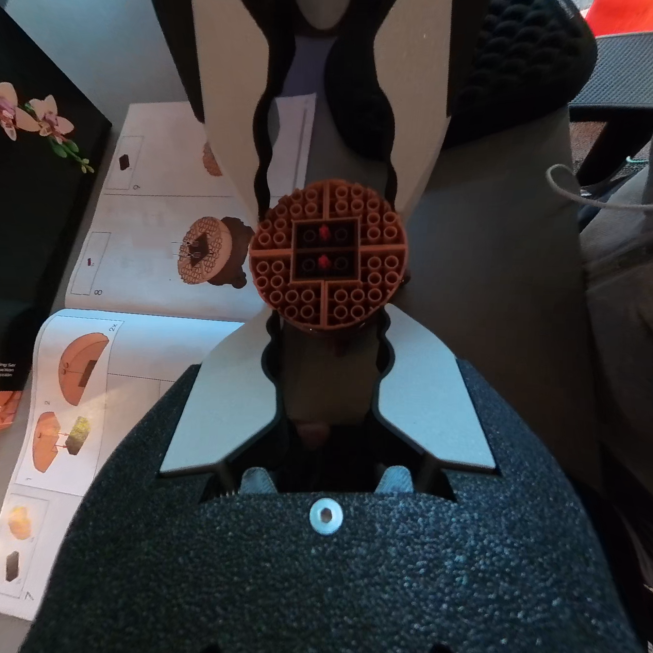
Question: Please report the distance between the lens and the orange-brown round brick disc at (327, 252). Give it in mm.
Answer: 134 millimetres.

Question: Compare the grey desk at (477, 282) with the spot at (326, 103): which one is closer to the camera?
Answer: The grey desk at (477, 282).

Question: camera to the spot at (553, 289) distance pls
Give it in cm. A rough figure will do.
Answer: 17 centimetres.

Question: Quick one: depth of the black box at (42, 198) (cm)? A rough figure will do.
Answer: 20 centimetres.

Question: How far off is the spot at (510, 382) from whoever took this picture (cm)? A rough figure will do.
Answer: 16 centimetres.

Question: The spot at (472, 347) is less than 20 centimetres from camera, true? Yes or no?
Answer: Yes.

